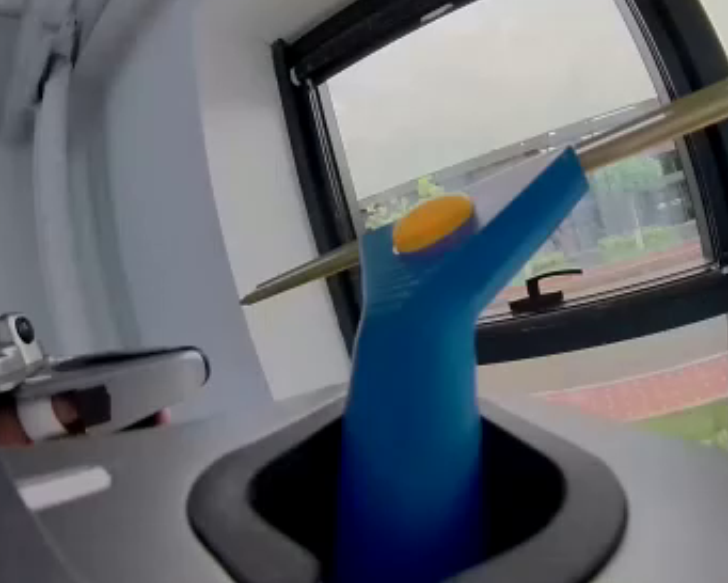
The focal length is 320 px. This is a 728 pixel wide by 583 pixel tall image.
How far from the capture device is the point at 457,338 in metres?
0.079

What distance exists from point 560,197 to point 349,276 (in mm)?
738

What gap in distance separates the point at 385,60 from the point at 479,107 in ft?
0.970

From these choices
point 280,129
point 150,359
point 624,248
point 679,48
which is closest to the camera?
point 150,359

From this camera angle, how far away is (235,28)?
0.631m

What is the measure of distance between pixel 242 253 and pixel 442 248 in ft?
1.971

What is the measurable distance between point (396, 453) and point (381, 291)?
0.041m

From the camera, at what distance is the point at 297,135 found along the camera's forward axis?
0.755 m

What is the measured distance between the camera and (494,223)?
0.275 ft

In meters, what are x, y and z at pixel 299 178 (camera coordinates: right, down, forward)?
(-0.167, -0.279, 0.778)

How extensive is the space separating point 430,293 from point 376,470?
0.148 ft

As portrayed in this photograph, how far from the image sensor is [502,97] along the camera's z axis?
1.976 ft

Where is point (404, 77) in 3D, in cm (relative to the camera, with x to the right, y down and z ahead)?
(9.1, -54.4, 70.5)

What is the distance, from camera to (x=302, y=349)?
71.6 cm

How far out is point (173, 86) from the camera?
58.1 centimetres

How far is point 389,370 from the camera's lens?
7.9 centimetres

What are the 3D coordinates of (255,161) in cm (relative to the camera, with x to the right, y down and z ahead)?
(-25.0, -28.0, 67.2)

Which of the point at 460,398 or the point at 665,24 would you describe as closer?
the point at 460,398

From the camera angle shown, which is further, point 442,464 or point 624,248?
point 624,248

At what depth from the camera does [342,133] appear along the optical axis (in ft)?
2.768

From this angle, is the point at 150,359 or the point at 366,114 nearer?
the point at 150,359

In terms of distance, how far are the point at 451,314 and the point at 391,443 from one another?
0.112ft

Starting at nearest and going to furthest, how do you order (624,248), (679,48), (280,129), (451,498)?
(451,498) → (679,48) → (624,248) → (280,129)
